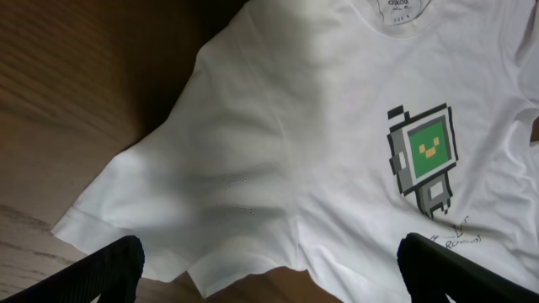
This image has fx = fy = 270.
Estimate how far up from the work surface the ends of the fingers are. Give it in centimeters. 14.0 cm
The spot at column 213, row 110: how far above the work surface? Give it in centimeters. 0.0 cm
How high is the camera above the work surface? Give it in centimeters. 22.7 cm
